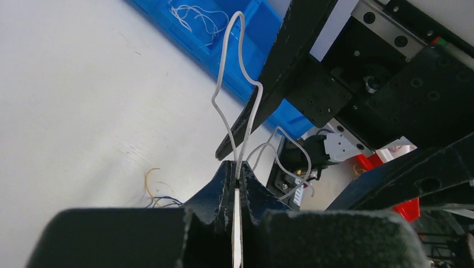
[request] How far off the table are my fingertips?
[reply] I'd estimate 333 mm.
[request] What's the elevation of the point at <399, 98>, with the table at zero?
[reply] Its height is 411 mm.
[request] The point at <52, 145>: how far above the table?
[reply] Its height is 0 mm.
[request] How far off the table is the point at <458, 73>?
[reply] It's 437 mm up.
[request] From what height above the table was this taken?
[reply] The camera is at 449 mm.
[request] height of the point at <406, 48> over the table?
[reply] Its height is 423 mm.
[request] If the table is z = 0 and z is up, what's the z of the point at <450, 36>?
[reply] Its height is 439 mm.
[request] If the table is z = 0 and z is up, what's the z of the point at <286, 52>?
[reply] It's 375 mm up.
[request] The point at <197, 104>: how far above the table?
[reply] Its height is 0 mm.
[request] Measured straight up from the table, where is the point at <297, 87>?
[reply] Its height is 349 mm.
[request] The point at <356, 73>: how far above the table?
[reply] It's 391 mm up.
